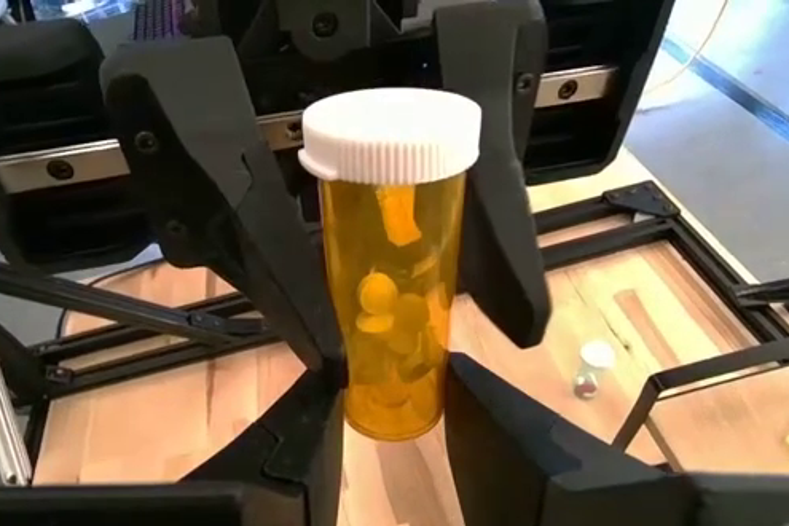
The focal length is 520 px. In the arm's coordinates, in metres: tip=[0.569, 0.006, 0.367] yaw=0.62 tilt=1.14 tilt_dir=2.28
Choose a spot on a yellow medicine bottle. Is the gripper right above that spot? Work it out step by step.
Yellow medicine bottle: at (391, 136)
Spot straight below the gripper: (396, 374)
Offset right in the image ≈ 0.006 m
Offset up in the image ≈ 0.007 m
Image right, in the arm's axes = (cos(yaw), sin(yaw)) = (cos(0.62), sin(0.62)) = (0.814, 0.581)
Image up, in the arm's axes = (-sin(yaw), cos(yaw)) = (-0.581, 0.814)
Move = offset right * image right + offset up * image up = 0.006 * (0.814, 0.581) + 0.007 * (-0.581, 0.814) = (0.001, 0.009) m
Target = tip + move = (0.569, 0.006) + (0.001, 0.009) = (0.570, 0.015) m
Length of the move = sqrt(0.001^2 + 0.009^2) = 0.009 m
Lined up (within 0.02 m)? 0.009 < 0.02, so yes
